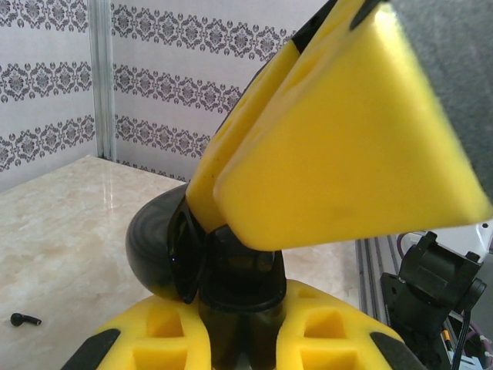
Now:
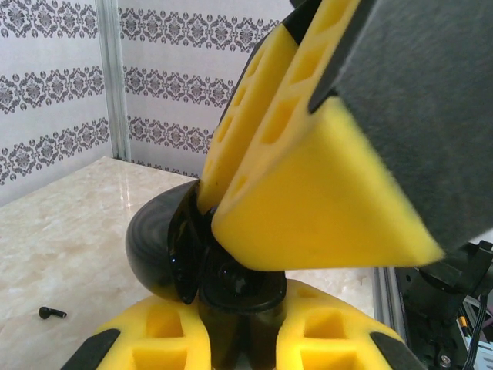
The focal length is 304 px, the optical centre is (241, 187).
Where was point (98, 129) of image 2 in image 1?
[83, 127]
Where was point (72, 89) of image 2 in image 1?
[58, 84]
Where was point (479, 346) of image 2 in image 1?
[462, 360]
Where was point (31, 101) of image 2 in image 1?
[14, 93]
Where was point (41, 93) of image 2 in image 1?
[25, 86]
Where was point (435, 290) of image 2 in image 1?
[421, 304]
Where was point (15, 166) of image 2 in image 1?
out of view
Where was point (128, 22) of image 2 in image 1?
[120, 19]
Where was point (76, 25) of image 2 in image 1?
[66, 17]
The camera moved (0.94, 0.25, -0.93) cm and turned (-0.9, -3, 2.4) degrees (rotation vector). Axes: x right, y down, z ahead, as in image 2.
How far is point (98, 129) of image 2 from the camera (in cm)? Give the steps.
Match in image 1: (83, 127)
Lens distortion: small
With the camera's turn undone = (83, 127) rotated by (0.9, 3, -2.4) degrees = (100, 130)
Shift in x = 100 - 98 = 2 px, too small to triangulate
Estimated depth ≈ 81.6 cm
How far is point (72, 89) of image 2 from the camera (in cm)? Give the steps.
Match in image 1: (58, 84)
Lens distortion: small
With the camera's turn undone = (58, 84) rotated by (0.9, 3, -2.4) degrees = (74, 89)
Shift in x = 74 - 72 = 2 px, too small to triangulate
Estimated depth ≈ 71.2 cm
